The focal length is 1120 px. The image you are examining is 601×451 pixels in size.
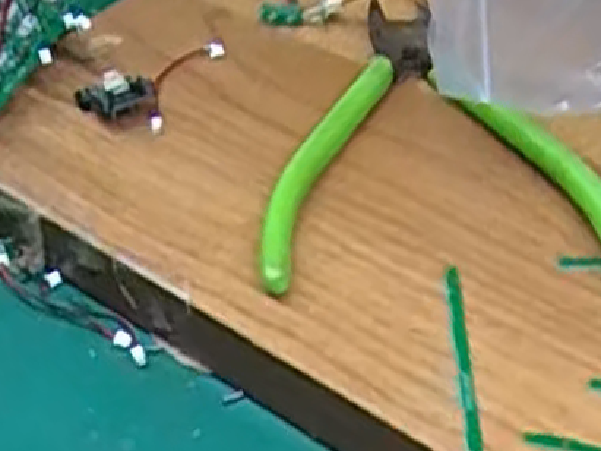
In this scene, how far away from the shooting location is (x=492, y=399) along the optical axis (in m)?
0.289

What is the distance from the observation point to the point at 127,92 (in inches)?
14.55

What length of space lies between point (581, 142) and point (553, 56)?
0.042 m

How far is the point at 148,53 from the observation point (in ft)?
1.280

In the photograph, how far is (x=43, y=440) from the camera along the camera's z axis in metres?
0.308

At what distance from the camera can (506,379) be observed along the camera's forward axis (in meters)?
0.293

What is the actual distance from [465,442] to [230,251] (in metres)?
0.092

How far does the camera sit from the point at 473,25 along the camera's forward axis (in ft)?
1.176

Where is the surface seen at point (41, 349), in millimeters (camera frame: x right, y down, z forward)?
(-78, 37, 332)

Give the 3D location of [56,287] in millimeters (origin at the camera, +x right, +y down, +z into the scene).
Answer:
(-78, 20, 353)

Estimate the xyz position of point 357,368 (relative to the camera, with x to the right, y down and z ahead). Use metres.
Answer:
(0.015, 0.037, 0.295)

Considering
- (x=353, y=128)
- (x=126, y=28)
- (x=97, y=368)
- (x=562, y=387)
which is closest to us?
(x=562, y=387)

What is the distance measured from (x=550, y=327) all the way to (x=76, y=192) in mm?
149

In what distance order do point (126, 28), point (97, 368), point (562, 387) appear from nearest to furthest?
1. point (562, 387)
2. point (97, 368)
3. point (126, 28)

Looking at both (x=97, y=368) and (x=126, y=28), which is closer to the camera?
(x=97, y=368)

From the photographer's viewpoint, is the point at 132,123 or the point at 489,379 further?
the point at 132,123

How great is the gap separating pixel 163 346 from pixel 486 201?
0.106 m

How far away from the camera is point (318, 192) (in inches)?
13.43

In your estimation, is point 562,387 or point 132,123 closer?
point 562,387

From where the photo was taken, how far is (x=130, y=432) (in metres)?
0.310

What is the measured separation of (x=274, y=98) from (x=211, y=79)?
26 mm

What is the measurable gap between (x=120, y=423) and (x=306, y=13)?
17.3 centimetres

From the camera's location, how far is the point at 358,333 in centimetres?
30.3
